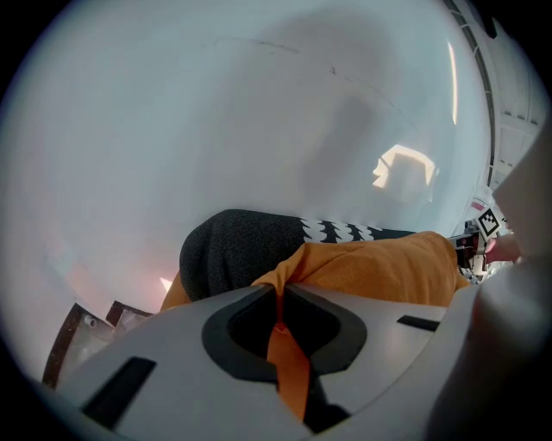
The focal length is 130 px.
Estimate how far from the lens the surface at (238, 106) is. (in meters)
Close to 0.139 m.

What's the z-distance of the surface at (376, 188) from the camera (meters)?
It's roughly 0.242 m from the lens.

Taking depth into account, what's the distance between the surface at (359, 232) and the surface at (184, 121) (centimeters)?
They're about 36.3 cm apart.

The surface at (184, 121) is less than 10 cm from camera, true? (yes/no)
no

